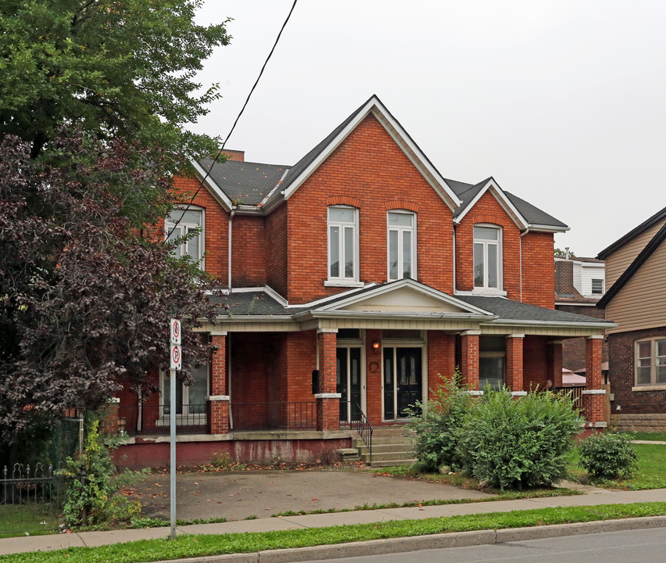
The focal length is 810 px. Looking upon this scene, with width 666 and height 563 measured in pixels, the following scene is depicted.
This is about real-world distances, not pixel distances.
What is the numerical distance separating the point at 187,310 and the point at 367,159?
36.6ft

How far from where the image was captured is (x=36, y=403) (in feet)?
41.8

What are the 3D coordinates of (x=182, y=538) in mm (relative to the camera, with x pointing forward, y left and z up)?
(10430, 1940, -3310)

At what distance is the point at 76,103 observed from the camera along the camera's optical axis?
1498 centimetres

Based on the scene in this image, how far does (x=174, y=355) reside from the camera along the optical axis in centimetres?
1035

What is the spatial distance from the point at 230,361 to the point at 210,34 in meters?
9.23

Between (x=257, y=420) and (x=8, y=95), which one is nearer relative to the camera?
(x=8, y=95)

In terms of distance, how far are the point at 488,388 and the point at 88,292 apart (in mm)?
8585

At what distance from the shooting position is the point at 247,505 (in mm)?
13453

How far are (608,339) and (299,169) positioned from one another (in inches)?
660

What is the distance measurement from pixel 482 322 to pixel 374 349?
3.18 m

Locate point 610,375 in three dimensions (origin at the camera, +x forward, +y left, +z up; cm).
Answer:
(3259, -1120, -379)

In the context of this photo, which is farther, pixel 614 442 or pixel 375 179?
pixel 375 179

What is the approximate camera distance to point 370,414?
23.1m

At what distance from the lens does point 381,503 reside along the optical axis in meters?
13.2

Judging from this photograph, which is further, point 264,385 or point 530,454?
point 264,385

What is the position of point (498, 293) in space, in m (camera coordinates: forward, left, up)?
(26.09, -5.33, -0.39)

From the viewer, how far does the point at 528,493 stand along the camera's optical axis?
46.5 feet

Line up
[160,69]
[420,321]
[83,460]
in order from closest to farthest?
[83,460] → [160,69] → [420,321]

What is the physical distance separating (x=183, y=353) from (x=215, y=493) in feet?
9.87

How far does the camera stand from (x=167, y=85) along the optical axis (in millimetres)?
17219

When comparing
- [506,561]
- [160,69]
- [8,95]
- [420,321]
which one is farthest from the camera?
[420,321]

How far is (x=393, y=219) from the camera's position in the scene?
23.8 m
